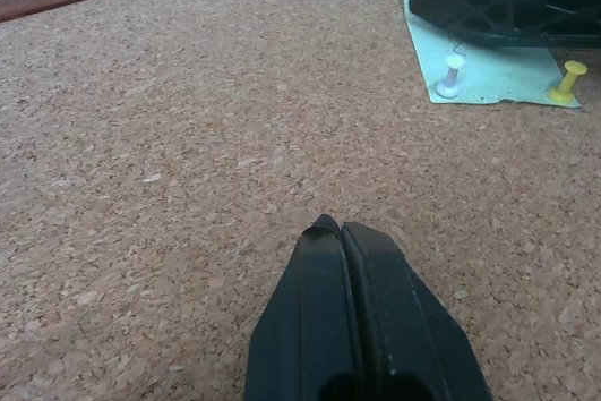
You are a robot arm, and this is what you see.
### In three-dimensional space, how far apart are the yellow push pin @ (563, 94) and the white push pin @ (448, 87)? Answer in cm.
3.9 centimeters

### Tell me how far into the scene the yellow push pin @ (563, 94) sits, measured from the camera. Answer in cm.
14.6 centimeters

